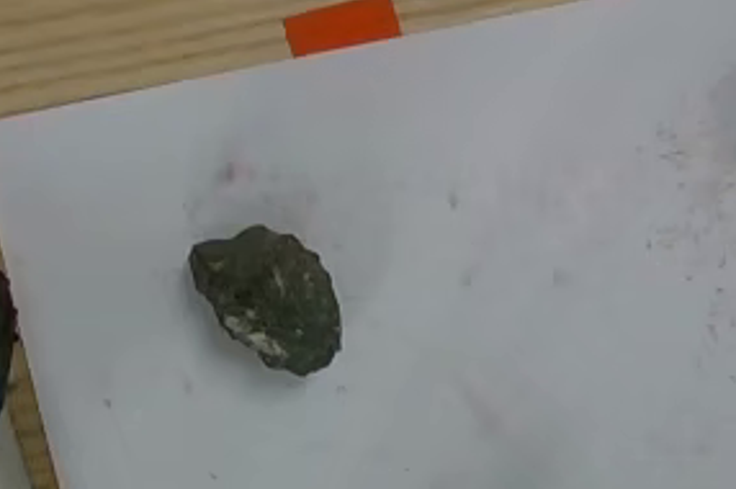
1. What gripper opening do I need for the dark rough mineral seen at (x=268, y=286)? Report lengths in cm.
Just about 1.9 centimetres.
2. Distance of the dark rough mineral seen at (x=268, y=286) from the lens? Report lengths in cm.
Somewhere near 16.6 centimetres.
